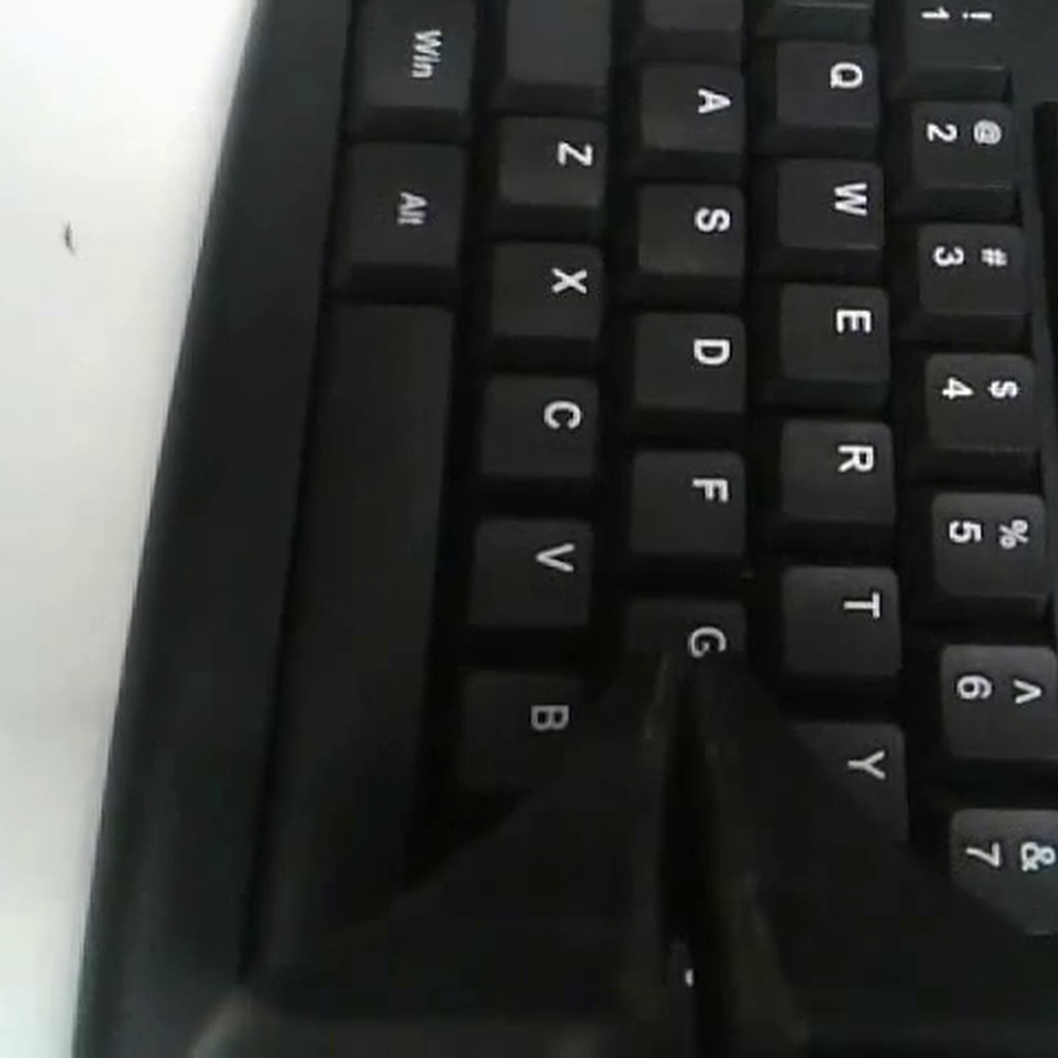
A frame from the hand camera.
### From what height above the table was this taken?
The lens's height over the table is 152 mm.

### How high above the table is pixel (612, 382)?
Measured up from the table, pixel (612, 382) is at 18 mm.

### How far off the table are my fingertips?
The fingertips are 28 mm off the table.

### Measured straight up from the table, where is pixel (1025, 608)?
Measured up from the table, pixel (1025, 608) is at 21 mm.

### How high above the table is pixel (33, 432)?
Measured up from the table, pixel (33, 432) is at 0 mm.

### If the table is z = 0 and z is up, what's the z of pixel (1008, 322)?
Measured up from the table, pixel (1008, 322) is at 22 mm.

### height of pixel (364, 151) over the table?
Relative to the table, the height of pixel (364, 151) is 18 mm.

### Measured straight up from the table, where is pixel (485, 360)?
Relative to the table, the height of pixel (485, 360) is 18 mm.

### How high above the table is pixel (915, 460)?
Relative to the table, the height of pixel (915, 460) is 21 mm.

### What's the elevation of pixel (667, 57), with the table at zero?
Measured up from the table, pixel (667, 57) is at 19 mm.

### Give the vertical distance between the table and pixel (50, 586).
Measured up from the table, pixel (50, 586) is at 0 mm.

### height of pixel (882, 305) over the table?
Relative to the table, the height of pixel (882, 305) is 21 mm.

